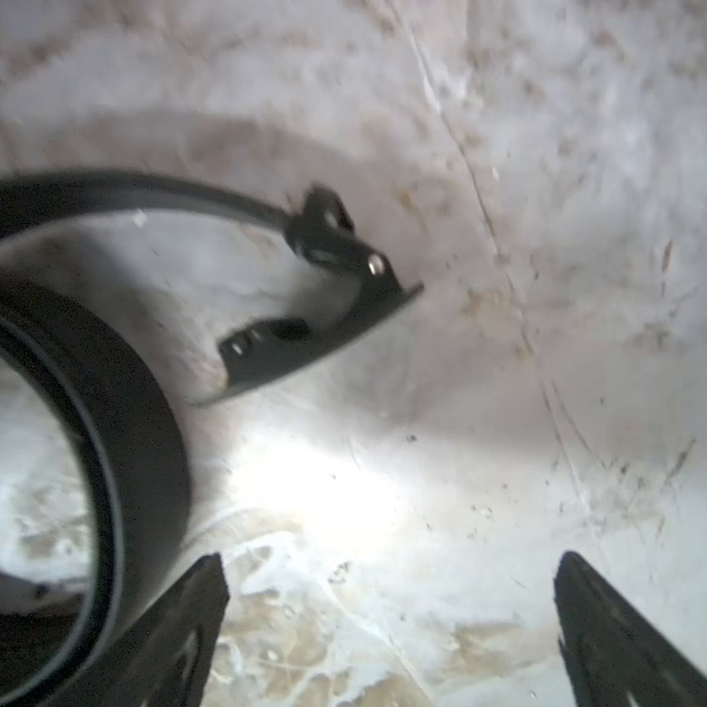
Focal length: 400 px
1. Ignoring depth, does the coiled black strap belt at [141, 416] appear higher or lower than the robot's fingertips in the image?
higher
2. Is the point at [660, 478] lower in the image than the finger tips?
no
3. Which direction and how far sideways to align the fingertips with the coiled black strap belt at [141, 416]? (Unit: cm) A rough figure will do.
8 centimeters left
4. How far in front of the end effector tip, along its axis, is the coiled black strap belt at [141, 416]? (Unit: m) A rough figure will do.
approx. 0.04 meters
